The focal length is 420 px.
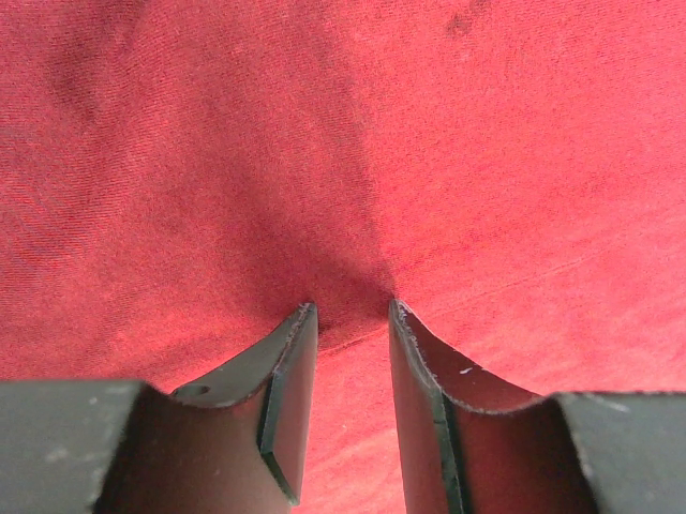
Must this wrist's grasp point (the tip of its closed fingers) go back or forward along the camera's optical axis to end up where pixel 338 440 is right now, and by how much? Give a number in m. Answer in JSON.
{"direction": "forward", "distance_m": 0.036}

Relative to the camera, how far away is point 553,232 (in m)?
0.156

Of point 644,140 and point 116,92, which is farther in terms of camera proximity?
point 644,140

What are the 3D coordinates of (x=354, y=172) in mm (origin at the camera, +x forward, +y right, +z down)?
(131, 2, -26)

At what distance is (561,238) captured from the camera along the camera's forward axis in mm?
158

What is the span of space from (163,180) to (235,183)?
20 millimetres

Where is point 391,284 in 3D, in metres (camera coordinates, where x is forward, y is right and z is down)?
(0.153, 0.016, 0.010)

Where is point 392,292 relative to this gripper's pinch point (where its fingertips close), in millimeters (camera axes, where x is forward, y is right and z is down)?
(5, 15, -6)

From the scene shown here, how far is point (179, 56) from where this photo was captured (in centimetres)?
10.7

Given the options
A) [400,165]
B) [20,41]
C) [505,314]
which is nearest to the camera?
[20,41]

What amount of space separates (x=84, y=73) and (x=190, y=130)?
0.028 m

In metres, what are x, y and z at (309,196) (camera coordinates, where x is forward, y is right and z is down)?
(0.132, -0.012, -0.019)

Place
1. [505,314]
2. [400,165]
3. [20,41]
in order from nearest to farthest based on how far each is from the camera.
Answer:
[20,41]
[400,165]
[505,314]

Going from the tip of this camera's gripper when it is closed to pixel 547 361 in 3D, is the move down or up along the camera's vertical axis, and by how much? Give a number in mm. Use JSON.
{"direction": "down", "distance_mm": 28}

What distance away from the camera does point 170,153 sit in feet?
0.385

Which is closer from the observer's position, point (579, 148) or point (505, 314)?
point (579, 148)

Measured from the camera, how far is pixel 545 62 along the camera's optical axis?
0.126 metres

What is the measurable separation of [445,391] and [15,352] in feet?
0.459

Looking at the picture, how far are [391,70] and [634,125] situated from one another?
0.292 feet

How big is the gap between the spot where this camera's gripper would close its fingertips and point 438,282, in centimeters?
3.5

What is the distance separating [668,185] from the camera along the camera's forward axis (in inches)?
6.18

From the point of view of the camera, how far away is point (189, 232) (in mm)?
129

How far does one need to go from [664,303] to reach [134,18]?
226 mm

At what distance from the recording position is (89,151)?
0.372 ft

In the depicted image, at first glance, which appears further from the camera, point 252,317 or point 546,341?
point 546,341

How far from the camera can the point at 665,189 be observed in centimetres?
15.7

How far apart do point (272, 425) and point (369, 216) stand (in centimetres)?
8.2
